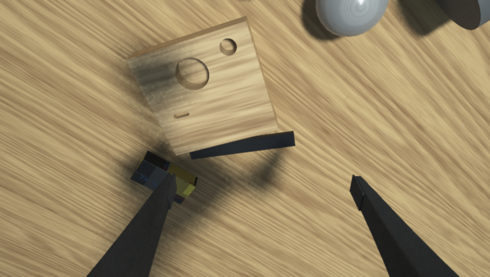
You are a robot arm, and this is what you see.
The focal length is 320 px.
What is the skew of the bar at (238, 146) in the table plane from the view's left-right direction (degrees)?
approximately 10 degrees

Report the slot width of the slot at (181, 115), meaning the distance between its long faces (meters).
approximately 0.004 m

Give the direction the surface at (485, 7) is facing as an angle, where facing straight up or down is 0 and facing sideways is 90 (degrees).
approximately 19 degrees

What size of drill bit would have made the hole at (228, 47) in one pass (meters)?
approximately 0.012 m

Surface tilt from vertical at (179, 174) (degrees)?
approximately 1 degree

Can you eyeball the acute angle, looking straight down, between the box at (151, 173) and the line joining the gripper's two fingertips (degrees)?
approximately 35 degrees

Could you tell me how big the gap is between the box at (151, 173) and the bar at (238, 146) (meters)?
approximately 0.017 m

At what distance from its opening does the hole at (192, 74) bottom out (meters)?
approximately 0.013 m

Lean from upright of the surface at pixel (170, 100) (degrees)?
approximately 90 degrees

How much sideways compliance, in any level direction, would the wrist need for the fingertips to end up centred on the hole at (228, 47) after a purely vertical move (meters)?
approximately 0.052 m

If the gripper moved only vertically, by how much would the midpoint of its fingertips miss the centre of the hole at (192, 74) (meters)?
approximately 0.057 m

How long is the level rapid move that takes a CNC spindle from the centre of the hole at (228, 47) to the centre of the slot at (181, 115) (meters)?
approximately 0.066 m

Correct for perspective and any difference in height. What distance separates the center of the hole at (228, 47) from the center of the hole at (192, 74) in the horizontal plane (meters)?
approximately 0.033 m

